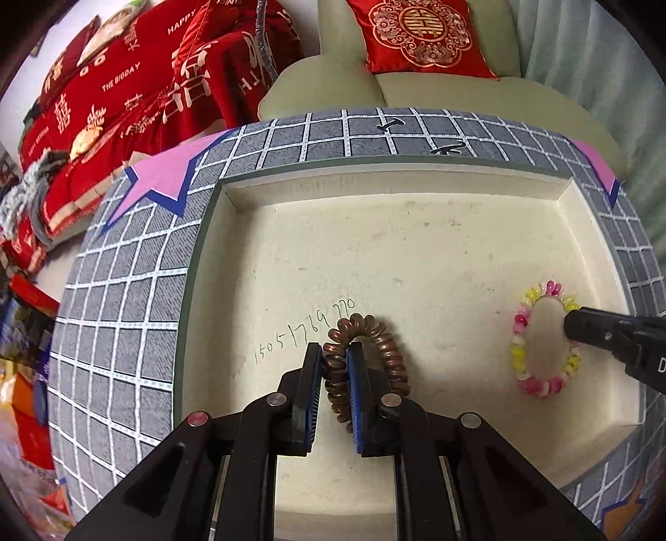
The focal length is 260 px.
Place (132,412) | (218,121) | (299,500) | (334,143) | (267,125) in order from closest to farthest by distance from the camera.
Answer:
1. (299,500)
2. (132,412)
3. (334,143)
4. (267,125)
5. (218,121)

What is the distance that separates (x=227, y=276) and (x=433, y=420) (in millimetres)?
142

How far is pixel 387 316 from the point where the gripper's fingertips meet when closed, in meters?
0.034

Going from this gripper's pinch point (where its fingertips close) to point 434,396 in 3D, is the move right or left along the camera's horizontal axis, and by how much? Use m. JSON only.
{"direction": "right", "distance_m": 0.051}

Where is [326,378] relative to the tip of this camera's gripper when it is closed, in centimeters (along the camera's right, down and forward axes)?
(-0.4, 0.7, -2.1)

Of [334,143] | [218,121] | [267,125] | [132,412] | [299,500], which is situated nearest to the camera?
[299,500]

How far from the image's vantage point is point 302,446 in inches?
2.43

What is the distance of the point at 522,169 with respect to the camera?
0.466 feet

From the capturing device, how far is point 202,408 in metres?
0.114

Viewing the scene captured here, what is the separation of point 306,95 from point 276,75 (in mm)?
224

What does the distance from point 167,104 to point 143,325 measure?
670mm

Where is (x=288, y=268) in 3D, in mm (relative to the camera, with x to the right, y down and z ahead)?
(-29, -10, 157)

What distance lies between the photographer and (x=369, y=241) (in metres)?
0.159

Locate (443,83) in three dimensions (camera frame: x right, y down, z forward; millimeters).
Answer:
(279, -522, 469)

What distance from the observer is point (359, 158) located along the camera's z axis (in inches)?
5.97

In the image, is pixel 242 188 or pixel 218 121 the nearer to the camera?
pixel 242 188

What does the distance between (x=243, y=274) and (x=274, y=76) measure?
24.24 inches

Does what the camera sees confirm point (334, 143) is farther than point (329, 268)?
Yes

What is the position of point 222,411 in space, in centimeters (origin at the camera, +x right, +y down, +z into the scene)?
(-6.5, 7.2, 12.3)

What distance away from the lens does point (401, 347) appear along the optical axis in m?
0.130

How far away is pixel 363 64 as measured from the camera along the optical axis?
0.527 m

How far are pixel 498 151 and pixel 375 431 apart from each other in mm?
264

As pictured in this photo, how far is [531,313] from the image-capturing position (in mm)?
126

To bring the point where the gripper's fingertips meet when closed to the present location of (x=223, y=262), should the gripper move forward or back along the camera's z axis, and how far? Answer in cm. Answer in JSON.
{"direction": "forward", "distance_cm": 2.6}

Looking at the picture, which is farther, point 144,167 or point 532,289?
point 144,167

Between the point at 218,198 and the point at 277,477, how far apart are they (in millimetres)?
176

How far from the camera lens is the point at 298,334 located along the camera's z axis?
0.456ft
